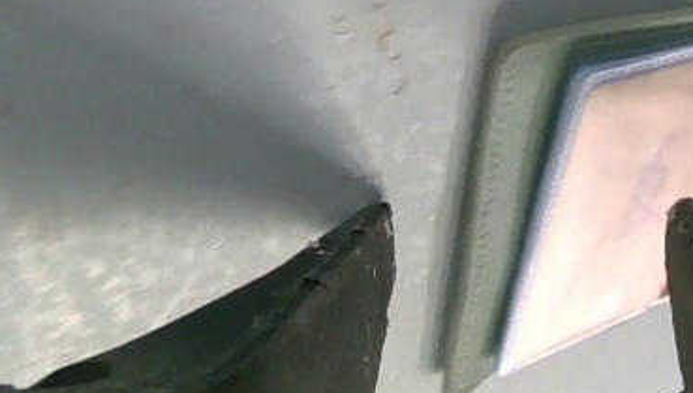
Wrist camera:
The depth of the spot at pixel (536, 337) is 7.7 inches.
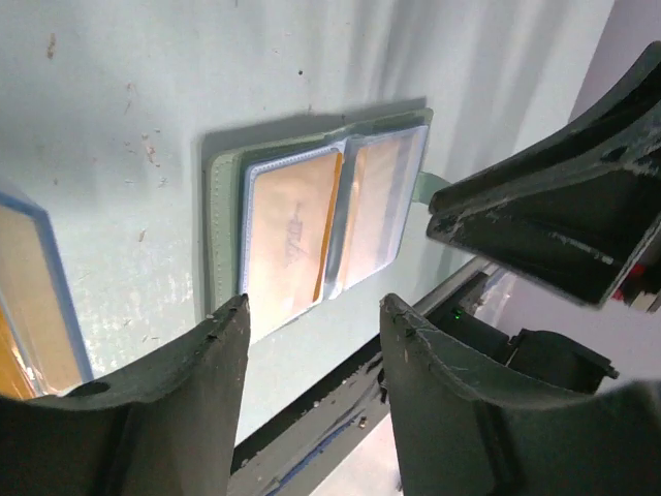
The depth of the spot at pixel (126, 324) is 6.3 inches.
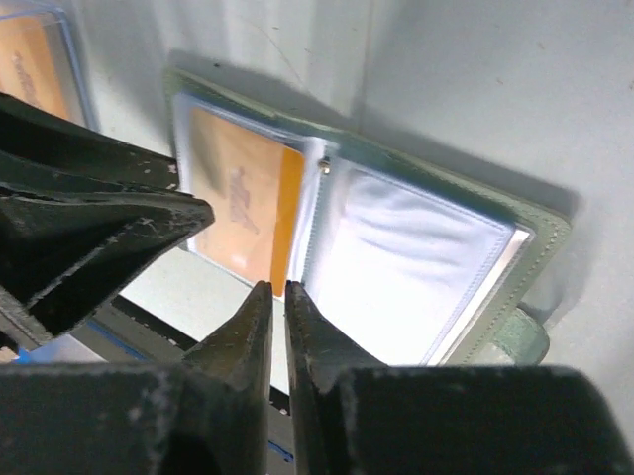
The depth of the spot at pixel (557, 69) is 4.4 inches.
